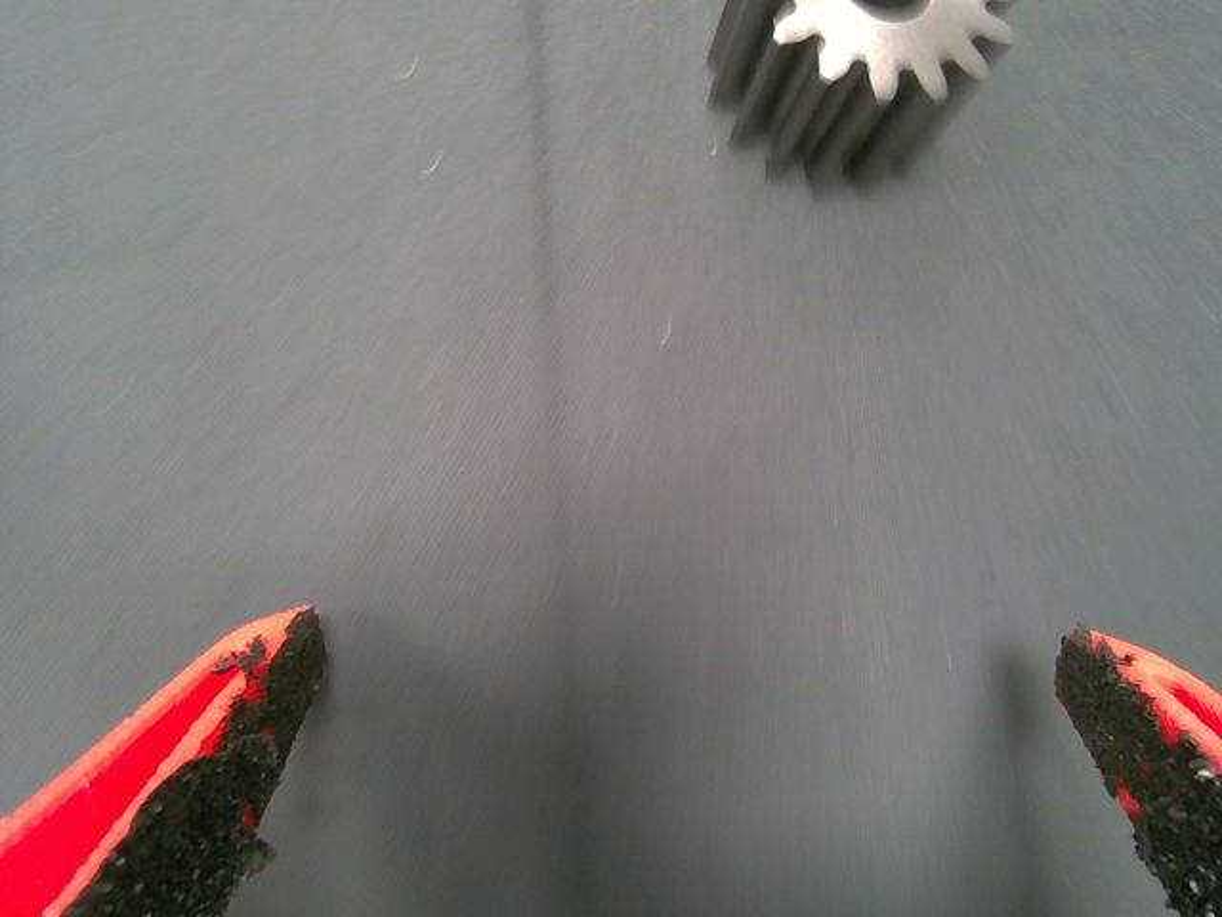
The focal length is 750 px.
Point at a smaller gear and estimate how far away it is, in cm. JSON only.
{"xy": [858, 79], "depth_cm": 11.1}
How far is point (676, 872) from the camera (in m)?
0.110
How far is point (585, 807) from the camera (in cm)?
10.9
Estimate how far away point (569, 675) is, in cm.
11.2
